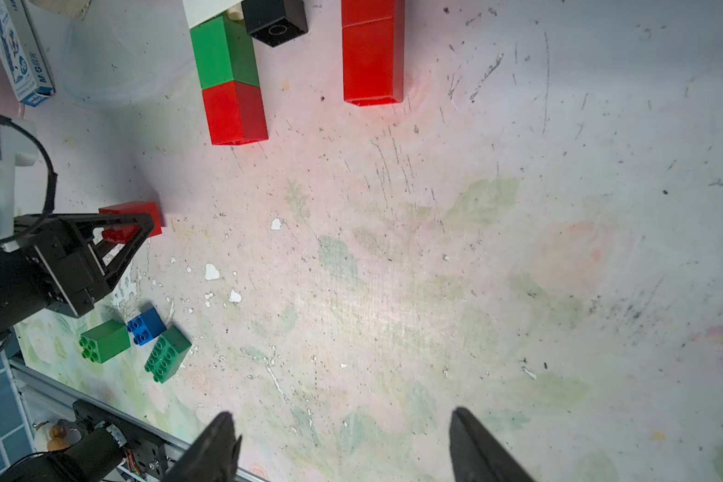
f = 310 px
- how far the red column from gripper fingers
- 19.3 cm
